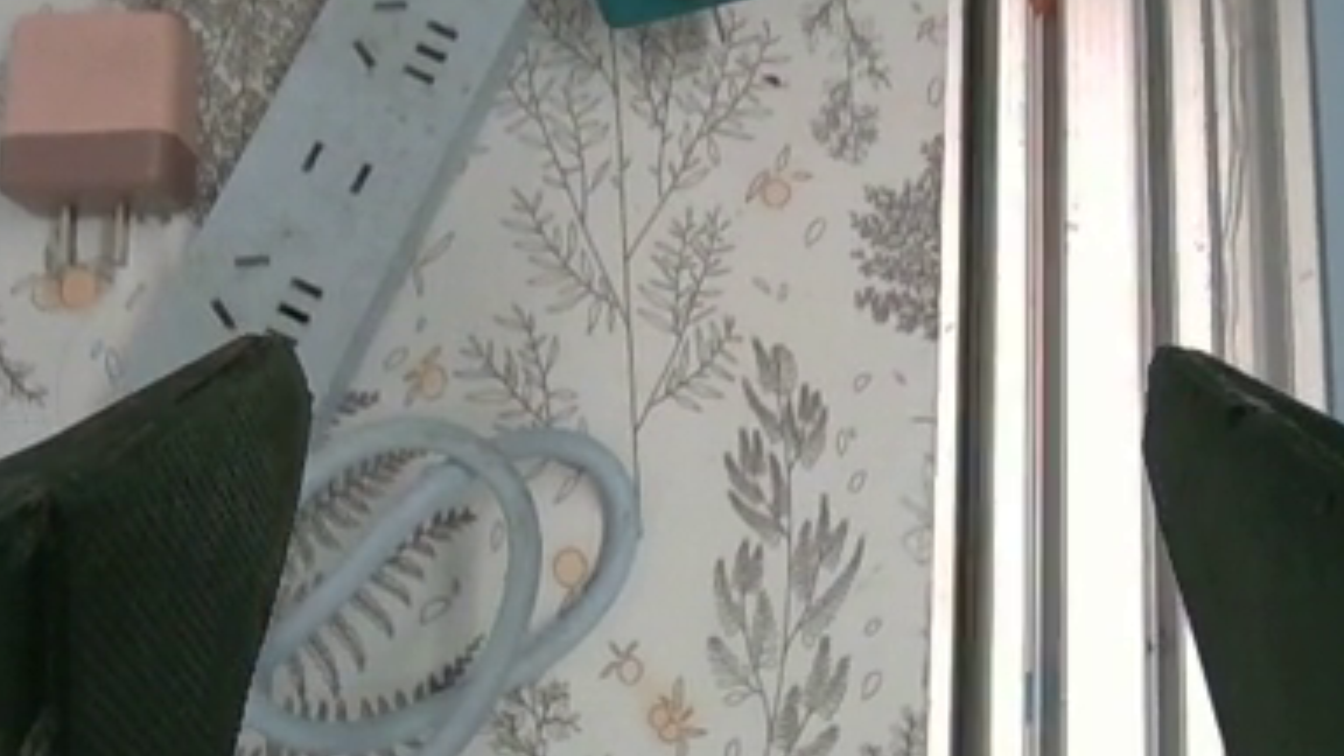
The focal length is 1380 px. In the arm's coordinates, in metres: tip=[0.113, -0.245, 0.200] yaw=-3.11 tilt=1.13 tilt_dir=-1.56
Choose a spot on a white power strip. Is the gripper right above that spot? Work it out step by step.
White power strip: pixel (306, 246)
Spot straight below the gripper: (687, 480)
Gap right in the image: about -0.089 m
Gap up in the image: about 0.050 m
Image right, in the arm's axes = (cos(yaw), sin(yaw)) = (cos(-3.11), sin(-3.11)) = (-1.000, -0.032)
Image up, in the arm's axes = (-sin(yaw), cos(yaw)) = (0.032, -1.000)
Move = gap right * image right + gap up * image up = -0.089 * (-1.000, -0.032) + 0.050 * (0.032, -1.000) = (0.091, -0.047) m
New position = tip + move = (0.113, -0.245) + (0.091, -0.047) = (0.204, -0.292) m
Length of the move = sqrt(0.091^2 + (-0.047)^2) = 0.102 m
Lined up (within 0.02 m)? 0.102 >= 0.02, so no
